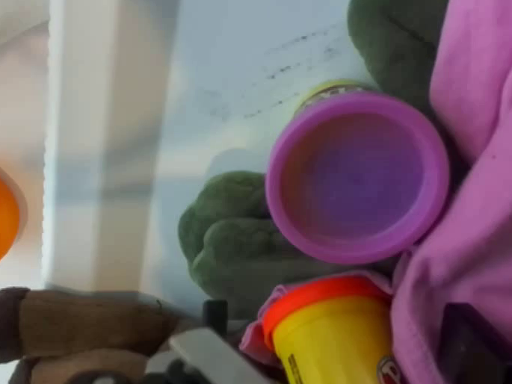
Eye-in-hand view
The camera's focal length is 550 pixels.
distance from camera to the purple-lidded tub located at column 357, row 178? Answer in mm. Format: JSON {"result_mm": 161}
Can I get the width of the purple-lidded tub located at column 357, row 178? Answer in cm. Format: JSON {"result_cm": 5.1}
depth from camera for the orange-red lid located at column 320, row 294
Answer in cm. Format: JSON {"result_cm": 18.1}
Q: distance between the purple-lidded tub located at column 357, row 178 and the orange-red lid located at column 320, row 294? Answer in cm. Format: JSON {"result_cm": 4.2}
